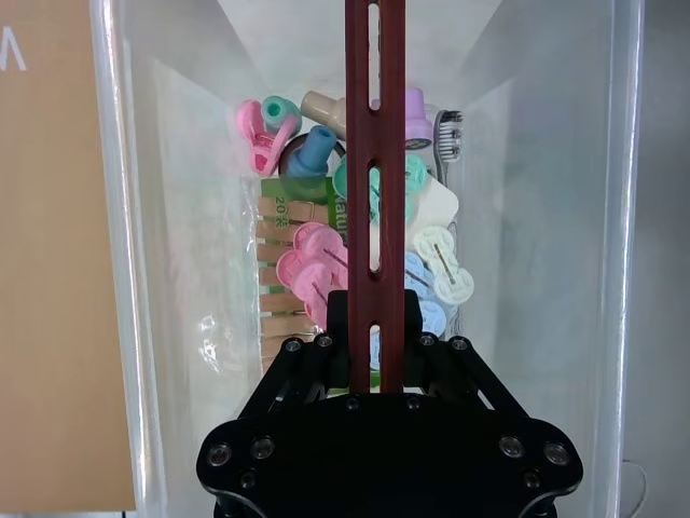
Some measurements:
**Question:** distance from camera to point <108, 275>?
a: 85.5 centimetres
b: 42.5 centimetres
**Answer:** b

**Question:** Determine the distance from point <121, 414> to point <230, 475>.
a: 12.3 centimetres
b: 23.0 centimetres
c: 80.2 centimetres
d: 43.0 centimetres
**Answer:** d

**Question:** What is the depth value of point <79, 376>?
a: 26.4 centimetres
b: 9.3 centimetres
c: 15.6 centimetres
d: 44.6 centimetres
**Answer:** d

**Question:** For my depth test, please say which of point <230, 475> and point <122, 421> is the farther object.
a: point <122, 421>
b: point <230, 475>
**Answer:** a

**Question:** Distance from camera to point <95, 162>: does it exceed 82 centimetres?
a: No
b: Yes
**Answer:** a

